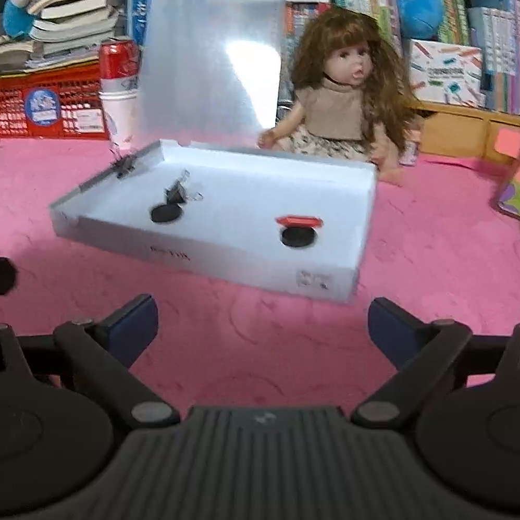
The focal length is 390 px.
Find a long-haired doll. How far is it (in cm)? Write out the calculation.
Position in the image: (350, 111)
Edges: (290, 75), (408, 106)
Apparent span = sqrt((408 - 290)^2 + (106 - 75)^2) = 122 px
Actual span: about 17.2 cm
Distance from the camera = focal length * actual span / apparent span = 390 * 17.2 / 122 = 55.0 cm
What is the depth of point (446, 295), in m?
0.292
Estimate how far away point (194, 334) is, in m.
0.255
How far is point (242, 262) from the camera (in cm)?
29.4
